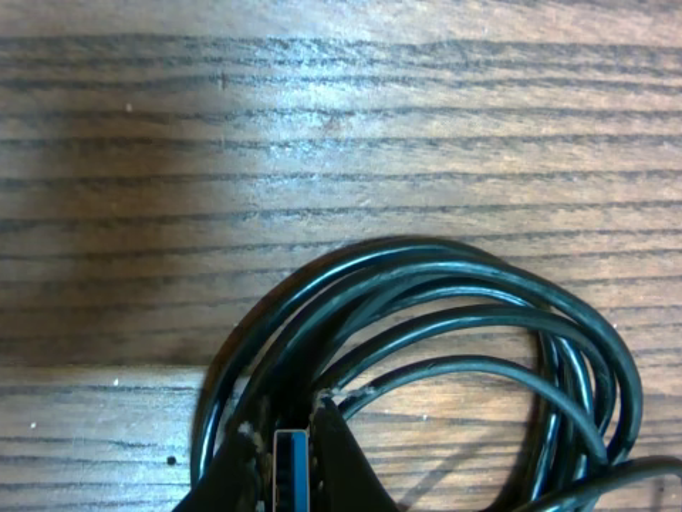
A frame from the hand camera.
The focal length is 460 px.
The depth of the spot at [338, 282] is 107mm.
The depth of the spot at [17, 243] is 86mm.
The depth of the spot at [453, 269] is 114mm.
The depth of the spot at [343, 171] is 104mm.
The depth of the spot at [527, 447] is 140mm.
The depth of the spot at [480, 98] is 111mm.
